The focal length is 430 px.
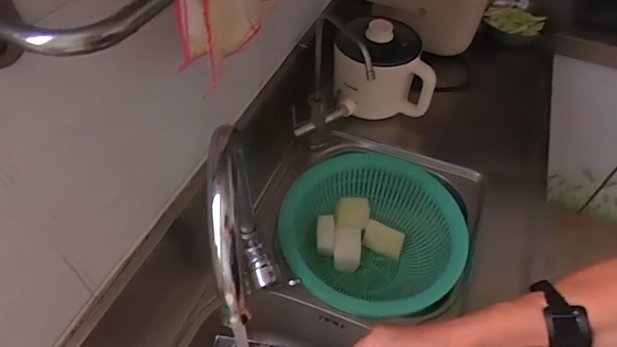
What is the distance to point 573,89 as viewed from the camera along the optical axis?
1143 millimetres

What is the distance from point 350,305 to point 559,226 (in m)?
1.128

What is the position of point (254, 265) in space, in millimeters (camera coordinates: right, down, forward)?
(-73, 126, 607)

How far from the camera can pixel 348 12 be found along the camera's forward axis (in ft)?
3.262

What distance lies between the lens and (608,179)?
1.298 meters

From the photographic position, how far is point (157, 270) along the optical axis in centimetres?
69.4

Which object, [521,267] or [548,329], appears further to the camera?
[521,267]

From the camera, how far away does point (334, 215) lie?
0.822m

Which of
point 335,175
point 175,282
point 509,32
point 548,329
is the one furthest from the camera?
point 509,32

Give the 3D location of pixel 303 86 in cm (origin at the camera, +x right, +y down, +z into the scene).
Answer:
(-0.9, -17.5, 87.0)

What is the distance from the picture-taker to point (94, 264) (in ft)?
1.691

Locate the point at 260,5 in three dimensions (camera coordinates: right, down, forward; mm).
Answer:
(-49, -173, 447)

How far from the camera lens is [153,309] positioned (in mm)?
685

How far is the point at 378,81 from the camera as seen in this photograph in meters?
0.815

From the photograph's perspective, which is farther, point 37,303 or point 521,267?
point 521,267

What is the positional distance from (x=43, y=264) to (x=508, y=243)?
1442mm

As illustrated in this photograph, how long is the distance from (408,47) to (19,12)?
0.641 meters

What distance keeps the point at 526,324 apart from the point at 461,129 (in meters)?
0.908

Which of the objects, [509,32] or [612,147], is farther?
[612,147]

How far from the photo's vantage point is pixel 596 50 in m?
1.085

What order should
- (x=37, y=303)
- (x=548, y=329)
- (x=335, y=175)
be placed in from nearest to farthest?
(x=548, y=329) < (x=37, y=303) < (x=335, y=175)

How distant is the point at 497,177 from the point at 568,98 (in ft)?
1.089

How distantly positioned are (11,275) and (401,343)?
0.411 meters
